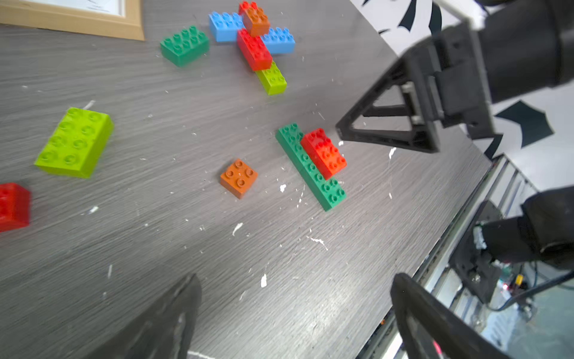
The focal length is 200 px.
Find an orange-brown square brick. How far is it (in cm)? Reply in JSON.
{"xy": [238, 178], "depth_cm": 23.3}
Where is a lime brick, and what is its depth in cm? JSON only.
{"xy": [70, 153], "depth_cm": 18.6}
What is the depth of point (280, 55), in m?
0.39
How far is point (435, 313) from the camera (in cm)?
6.5
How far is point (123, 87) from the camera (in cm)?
25.3
